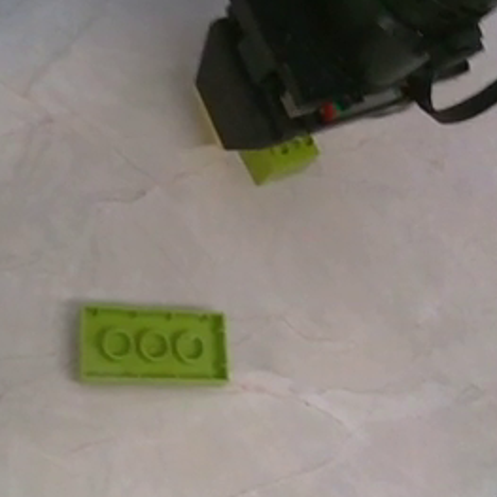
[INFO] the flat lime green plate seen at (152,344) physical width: 1.2 inches
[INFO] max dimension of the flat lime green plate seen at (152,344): 2.6 inches
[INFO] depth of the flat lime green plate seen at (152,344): 12.3 inches
